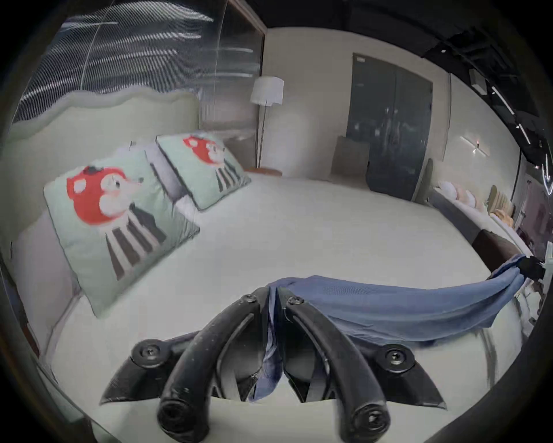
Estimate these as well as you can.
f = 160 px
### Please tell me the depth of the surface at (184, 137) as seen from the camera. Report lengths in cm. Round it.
Roughly 62 centimeters

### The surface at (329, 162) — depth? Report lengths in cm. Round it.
Roughly 234 centimeters

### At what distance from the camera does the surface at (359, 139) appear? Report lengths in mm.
Roughly 2079 millimeters

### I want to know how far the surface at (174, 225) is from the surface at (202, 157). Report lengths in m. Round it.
Roughly 0.39 meters

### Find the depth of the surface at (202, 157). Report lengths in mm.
Roughly 653 millimeters

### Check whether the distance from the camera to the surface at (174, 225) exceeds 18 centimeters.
Yes

